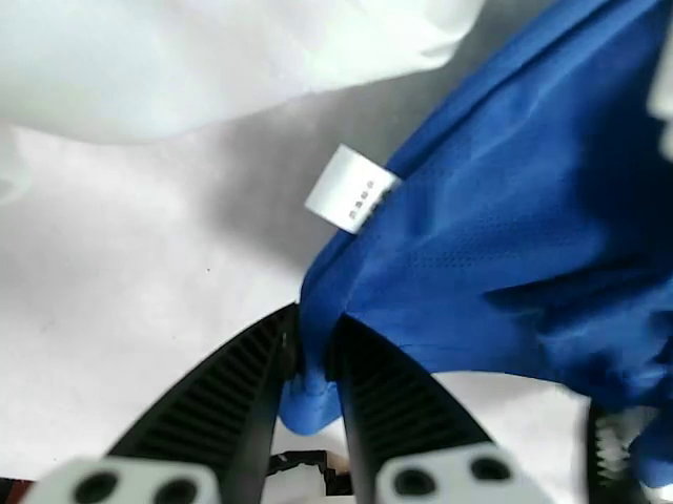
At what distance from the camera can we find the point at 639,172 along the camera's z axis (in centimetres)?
12.5

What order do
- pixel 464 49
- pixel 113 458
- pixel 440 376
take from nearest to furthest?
pixel 113 458, pixel 464 49, pixel 440 376

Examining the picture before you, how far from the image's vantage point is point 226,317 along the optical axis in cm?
17.6

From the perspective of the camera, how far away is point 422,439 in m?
0.09

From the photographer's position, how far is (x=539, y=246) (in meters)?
0.14

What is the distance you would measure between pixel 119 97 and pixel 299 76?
3.8cm

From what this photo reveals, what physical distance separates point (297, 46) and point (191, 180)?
0.05m

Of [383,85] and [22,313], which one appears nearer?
[383,85]

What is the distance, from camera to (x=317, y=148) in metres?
0.13

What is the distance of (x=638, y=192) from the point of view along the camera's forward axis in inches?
5.09

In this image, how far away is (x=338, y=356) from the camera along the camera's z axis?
0.12 m

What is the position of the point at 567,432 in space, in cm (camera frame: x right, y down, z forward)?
(11.7, 9.1, 24.2)

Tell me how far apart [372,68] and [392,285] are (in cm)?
6.5

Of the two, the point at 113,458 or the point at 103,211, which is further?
the point at 103,211

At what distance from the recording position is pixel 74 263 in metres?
0.15

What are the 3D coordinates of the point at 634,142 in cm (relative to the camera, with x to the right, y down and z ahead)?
(7.4, -2.8, 11.9)

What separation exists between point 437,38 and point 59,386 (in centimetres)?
20.1
